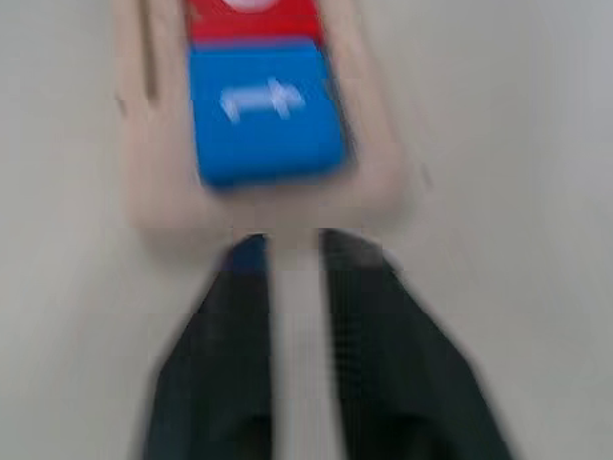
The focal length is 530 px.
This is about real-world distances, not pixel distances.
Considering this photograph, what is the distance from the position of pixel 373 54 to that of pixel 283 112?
1.70 inches

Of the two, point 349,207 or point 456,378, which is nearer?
point 456,378

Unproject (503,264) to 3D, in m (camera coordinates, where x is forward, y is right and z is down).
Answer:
(0.125, 0.045, 0.008)

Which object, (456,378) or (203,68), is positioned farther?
(203,68)

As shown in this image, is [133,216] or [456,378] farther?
[133,216]

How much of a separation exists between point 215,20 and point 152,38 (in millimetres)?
17

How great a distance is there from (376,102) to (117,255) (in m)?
0.072

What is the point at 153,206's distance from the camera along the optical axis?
11.6cm

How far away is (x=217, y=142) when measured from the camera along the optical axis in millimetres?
112

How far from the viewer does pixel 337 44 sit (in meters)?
0.132

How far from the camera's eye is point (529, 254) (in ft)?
0.414

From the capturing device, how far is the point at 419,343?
2.79 inches

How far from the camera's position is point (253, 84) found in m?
0.117

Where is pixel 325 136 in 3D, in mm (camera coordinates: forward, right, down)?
(114, 4, -20)

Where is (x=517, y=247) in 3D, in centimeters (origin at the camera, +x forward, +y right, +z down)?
(12.6, 4.9, 0.4)

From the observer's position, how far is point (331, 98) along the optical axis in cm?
12.0

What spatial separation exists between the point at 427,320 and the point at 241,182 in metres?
0.055

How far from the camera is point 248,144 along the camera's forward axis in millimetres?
112

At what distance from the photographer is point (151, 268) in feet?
0.394

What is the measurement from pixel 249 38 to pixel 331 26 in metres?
0.023

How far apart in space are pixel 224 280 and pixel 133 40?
0.082 metres
